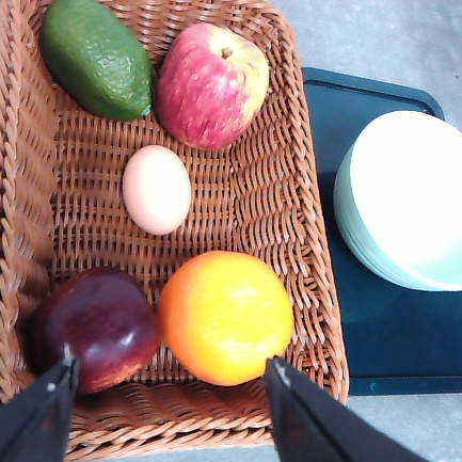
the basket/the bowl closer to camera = The basket
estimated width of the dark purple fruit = 70 mm
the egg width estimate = 43 mm
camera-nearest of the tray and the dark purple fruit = The dark purple fruit
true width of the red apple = 68 mm
